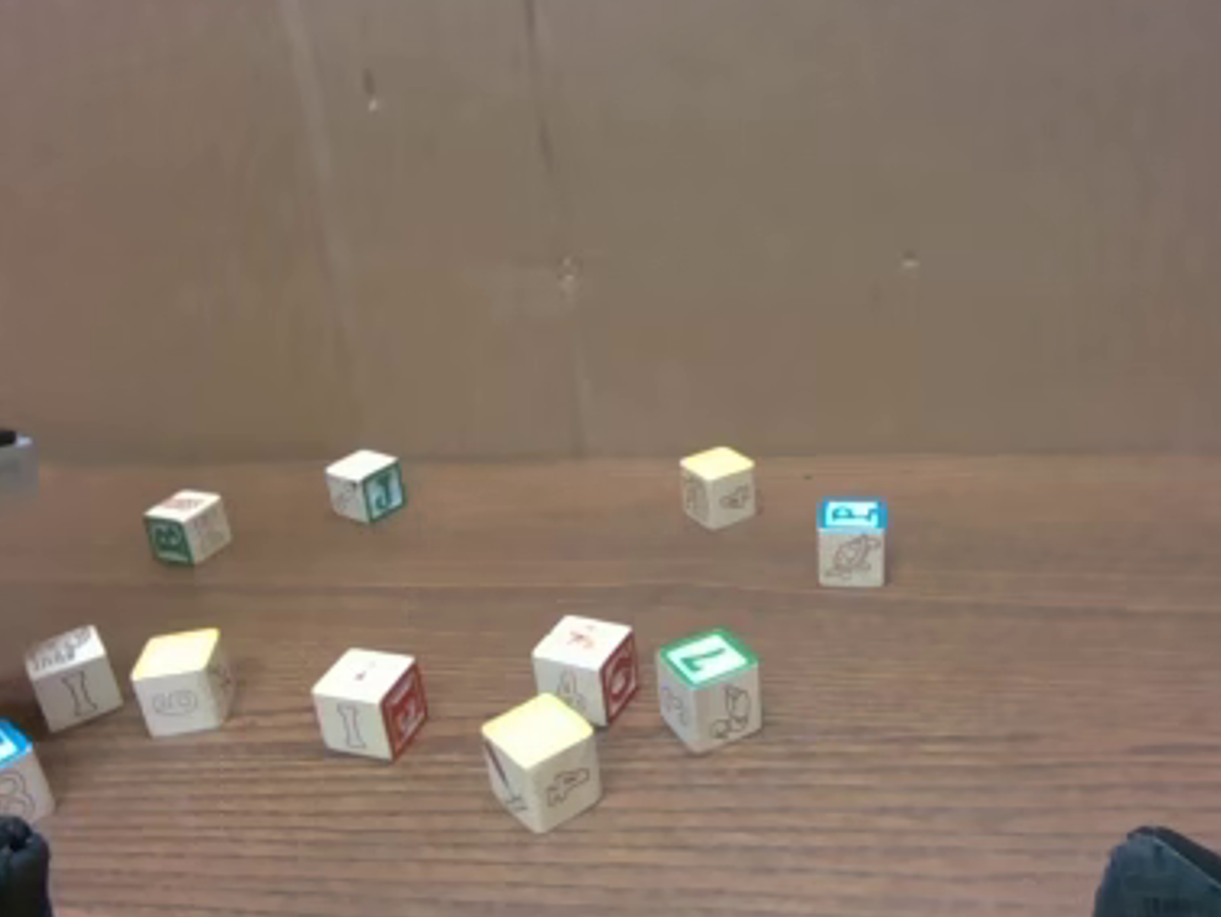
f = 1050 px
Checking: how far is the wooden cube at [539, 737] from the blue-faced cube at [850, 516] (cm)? 19.3cm
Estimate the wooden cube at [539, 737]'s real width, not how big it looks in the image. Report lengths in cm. 4.1cm
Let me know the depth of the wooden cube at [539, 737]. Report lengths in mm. 363mm
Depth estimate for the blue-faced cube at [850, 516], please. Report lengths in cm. 48.0cm
